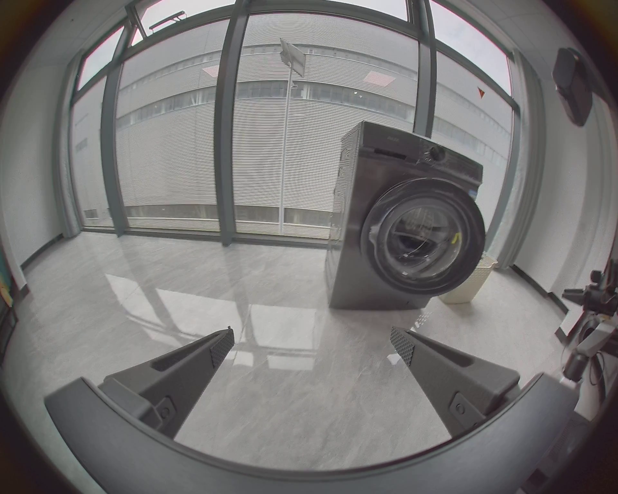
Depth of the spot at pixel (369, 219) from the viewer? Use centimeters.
57.0 centimeters.
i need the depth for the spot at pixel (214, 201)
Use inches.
50.7 inches.
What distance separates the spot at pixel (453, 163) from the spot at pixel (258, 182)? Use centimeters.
123.7 centimeters.
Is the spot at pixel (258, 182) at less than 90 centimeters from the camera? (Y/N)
N.
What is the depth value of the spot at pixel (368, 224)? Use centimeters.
57.9 centimeters.
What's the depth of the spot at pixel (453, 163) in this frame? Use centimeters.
46.1 centimeters.
